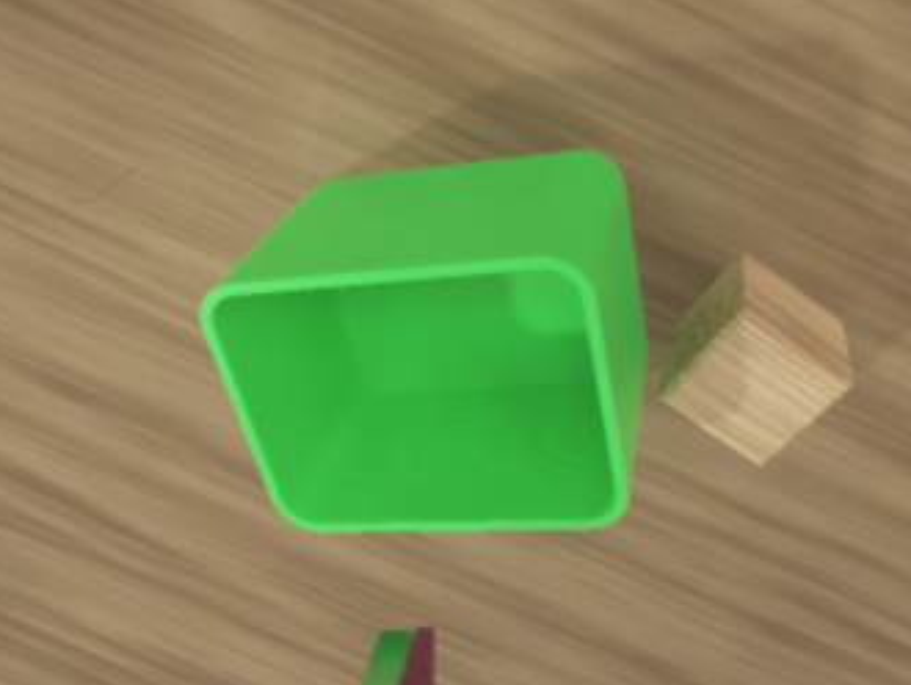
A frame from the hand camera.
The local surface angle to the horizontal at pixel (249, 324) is 90°.
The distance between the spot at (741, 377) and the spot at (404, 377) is 9 cm.
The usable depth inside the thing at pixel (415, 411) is 5 cm.
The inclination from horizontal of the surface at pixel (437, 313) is 0°.
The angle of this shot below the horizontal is 55°.
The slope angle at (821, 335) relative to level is 90°.
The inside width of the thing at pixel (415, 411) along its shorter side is 6 cm.
